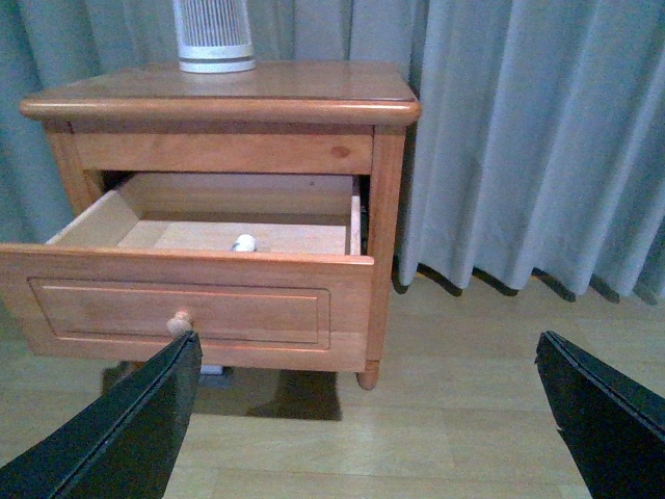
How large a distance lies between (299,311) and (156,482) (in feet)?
1.051

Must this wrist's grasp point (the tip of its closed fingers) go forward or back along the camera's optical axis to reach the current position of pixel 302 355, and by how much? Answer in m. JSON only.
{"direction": "forward", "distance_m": 0.332}

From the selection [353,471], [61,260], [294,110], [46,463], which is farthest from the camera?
[353,471]

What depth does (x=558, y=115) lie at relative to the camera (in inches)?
30.25

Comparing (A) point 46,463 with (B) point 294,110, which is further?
(B) point 294,110

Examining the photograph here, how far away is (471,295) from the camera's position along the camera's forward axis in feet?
3.250

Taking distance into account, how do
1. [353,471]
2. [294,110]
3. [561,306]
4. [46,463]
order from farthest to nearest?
[561,306] → [353,471] → [294,110] → [46,463]

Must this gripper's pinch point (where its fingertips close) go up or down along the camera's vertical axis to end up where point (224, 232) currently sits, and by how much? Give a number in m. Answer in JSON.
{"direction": "up", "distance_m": 0.055}

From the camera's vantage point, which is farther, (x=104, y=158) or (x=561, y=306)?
(x=561, y=306)

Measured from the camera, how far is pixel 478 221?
2.905 ft

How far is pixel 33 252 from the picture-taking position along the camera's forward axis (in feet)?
1.262

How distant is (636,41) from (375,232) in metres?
0.605

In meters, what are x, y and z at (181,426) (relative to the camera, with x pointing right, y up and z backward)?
(-0.033, -0.038, -0.090)

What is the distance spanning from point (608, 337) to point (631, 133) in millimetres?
417

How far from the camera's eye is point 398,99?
0.478m

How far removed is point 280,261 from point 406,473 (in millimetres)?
449

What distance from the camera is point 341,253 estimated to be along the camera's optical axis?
0.574 meters

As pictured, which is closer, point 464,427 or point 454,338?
point 464,427

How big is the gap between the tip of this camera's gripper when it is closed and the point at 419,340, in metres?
0.798

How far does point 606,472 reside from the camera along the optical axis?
79mm

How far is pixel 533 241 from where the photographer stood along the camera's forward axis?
0.906 meters

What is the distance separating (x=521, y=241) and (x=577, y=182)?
0.167 m

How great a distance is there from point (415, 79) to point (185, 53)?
16.10 inches

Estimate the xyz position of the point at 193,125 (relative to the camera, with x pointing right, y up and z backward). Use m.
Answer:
(-0.169, 0.157, -0.500)

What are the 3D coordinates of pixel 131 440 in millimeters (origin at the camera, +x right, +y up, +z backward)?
(-35, -32, -71)

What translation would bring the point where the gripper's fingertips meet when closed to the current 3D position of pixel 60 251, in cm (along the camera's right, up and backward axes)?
(-26.2, 2.6, -28.3)

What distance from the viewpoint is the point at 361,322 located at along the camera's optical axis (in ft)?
1.332
